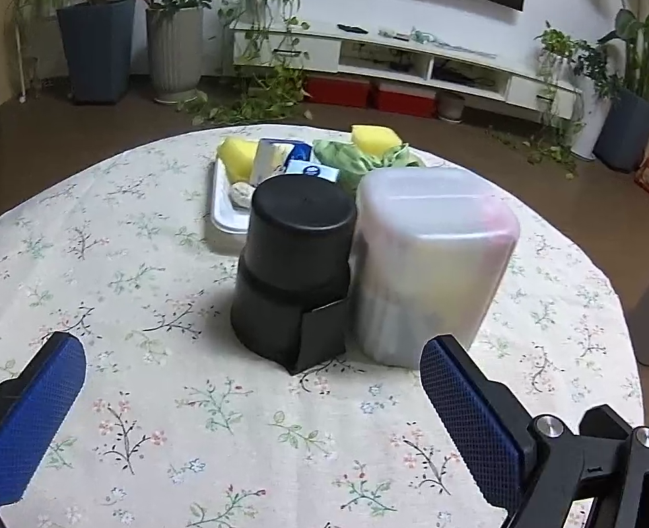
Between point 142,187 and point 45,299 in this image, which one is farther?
point 142,187

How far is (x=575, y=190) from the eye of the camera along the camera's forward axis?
71.60 inches

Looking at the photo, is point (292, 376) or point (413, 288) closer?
point (413, 288)

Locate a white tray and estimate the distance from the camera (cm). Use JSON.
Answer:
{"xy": [222, 209], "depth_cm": 37.8}

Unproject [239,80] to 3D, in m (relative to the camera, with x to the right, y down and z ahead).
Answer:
(-0.412, -0.928, 1.890)

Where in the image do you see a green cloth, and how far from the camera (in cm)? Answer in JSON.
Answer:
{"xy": [345, 158], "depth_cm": 42.5}

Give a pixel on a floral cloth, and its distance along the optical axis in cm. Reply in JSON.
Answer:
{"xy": [136, 433], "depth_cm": 22.6}

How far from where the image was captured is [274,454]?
23.8 cm

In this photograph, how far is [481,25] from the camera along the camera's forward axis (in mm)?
1972

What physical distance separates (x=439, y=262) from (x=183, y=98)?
188.6 centimetres

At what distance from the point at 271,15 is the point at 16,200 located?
137.6 cm

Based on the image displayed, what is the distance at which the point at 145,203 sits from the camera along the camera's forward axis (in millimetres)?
409

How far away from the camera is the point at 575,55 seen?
1.86m

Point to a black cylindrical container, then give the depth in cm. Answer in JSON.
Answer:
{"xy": [293, 261], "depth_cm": 24.6}

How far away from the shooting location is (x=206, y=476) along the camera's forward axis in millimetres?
217

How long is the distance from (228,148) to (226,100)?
1.60 metres

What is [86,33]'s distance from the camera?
1.45 metres

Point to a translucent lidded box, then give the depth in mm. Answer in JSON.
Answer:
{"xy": [428, 261], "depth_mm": 244}

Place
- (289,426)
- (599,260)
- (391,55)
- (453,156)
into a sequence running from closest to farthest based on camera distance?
(289,426) → (599,260) → (453,156) → (391,55)

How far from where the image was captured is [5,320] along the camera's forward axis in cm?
25.3

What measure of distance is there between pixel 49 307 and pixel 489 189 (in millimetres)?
358

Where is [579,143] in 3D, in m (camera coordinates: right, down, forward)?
(1.675, -0.694, 2.166)
